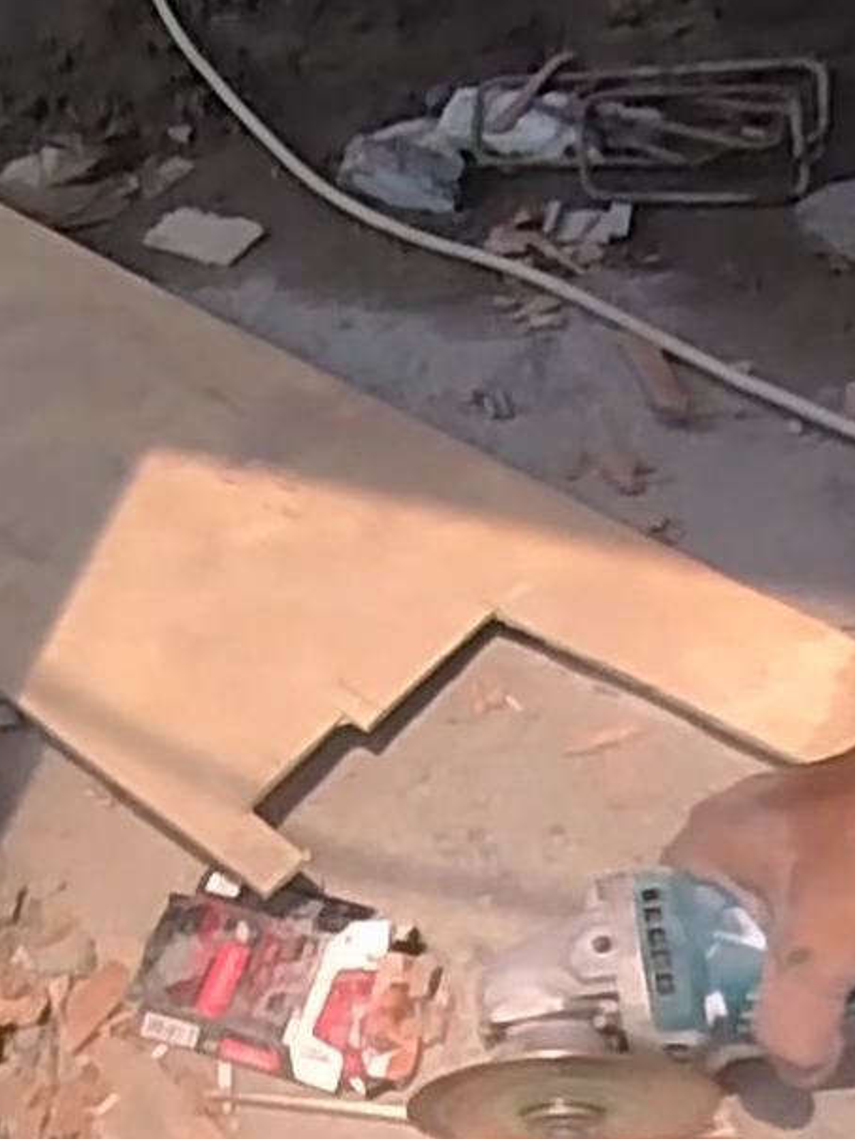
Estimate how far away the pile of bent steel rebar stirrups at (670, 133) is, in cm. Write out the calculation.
Edge pixels: (466, 130), (828, 130)
Physical size ~ 25.9 cm
Size in the image = 828 - 466 = 362 px
Focal length ~ 1440 px
Distance = focal length * physical size / size in the image = 1440 * 25.9 / 362 = 103.0 cm
